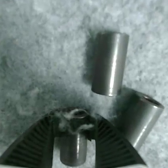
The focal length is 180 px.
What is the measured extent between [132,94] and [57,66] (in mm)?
51

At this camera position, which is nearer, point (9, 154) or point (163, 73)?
point (9, 154)

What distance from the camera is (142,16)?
4.09 inches

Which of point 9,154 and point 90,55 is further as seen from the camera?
point 90,55

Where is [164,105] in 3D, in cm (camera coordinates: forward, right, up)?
(11.1, 5.0, -1.3)

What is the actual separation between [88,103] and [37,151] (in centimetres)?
4.3

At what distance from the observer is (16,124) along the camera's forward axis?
0.413 feet

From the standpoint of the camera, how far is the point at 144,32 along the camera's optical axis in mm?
105

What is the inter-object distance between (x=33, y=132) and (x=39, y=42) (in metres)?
0.056

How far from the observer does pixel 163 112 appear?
0.112m

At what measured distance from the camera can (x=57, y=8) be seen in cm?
10.9

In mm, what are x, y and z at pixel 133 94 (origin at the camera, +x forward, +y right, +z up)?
(112, 31, -7)

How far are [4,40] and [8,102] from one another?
0.042 m

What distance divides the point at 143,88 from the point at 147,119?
0.065ft

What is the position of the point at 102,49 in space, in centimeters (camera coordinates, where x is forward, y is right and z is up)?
(10.0, 1.0, 2.0)

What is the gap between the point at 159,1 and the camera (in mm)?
102

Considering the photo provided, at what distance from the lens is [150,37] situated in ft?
0.346

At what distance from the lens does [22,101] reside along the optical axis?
0.402 feet

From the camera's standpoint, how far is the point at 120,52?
9.7 cm

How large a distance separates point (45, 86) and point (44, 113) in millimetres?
19
